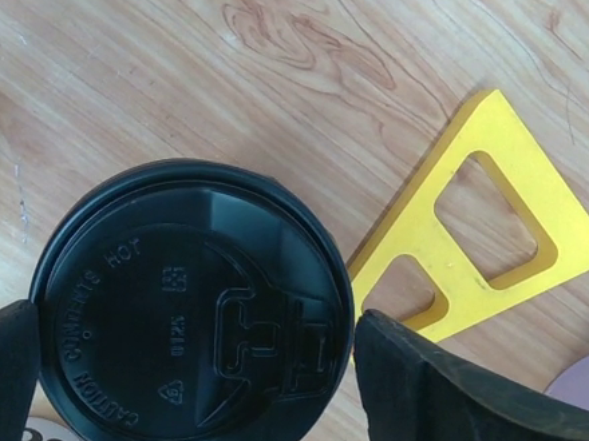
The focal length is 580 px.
The camera is separated from point 240,273 by 0.14 m.
The direct distance between point 46,193 and point 362,420 works out to 0.19 m.
The distance between the lens and point 514,63 is 0.28 m.
The actual distance between point 232,360 and point 514,63 is close to 0.20 m.
In the real scene, point 240,273 and point 117,111 are separated by 0.14 m, point to point.
The distance between the camera and point 232,360 comes out to 0.14 m.
Seen from the camera, point 300,234 lies at a depth of 0.14 m.
Point 362,420 lies at roughly 0.29 m from the camera.
